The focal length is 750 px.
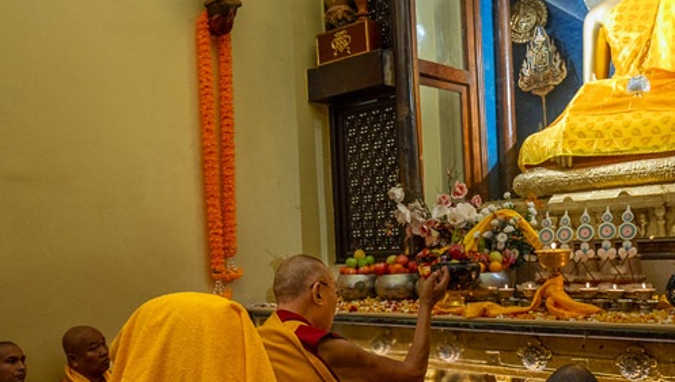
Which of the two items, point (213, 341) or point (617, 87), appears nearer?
point (213, 341)

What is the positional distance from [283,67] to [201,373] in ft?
16.3

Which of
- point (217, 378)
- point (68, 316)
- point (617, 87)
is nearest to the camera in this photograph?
point (217, 378)

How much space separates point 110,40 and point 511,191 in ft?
12.0

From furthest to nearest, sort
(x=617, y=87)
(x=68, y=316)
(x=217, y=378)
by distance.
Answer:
1. (x=617, y=87)
2. (x=68, y=316)
3. (x=217, y=378)

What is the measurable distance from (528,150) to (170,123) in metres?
2.94

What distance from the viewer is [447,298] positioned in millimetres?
4895

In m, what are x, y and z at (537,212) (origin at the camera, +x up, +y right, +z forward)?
(-0.17, 1.59, 5.86)

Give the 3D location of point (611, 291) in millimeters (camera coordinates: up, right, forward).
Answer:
(-629, 1715, 4587)

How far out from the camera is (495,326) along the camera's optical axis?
4.18m

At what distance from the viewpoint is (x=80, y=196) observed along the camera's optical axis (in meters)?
5.24

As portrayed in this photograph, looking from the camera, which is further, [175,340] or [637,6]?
[637,6]

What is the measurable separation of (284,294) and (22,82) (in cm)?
320

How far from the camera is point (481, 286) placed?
4.98 meters

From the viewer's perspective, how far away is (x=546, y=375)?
4008 millimetres

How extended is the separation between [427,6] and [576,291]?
3.11m

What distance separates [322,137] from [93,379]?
3238 millimetres

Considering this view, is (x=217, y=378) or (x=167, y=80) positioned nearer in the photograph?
(x=217, y=378)

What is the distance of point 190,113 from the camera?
19.7ft

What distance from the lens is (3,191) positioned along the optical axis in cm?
485

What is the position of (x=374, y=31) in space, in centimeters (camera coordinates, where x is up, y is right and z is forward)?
(138, 32, 645)

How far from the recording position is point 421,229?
567 cm

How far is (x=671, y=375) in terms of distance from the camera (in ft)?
11.6
